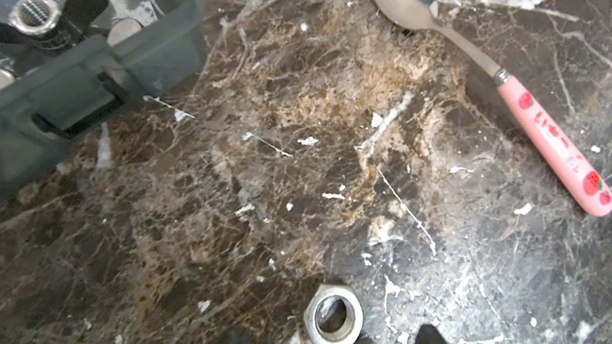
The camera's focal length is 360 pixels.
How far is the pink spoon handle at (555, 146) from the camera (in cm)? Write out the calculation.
Actual size ≈ 8.0 cm
Edge pixels: (505, 83), (608, 213)
Size in pixels = √((608 − 505)² + (213 − 83)²) = 166 px
Distance = focal length × actual size ÷ size in pixels = 360 × 8.0 ÷ 166 = 17.3 cm
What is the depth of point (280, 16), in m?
0.183
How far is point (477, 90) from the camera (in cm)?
19.2
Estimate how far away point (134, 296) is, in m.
0.146
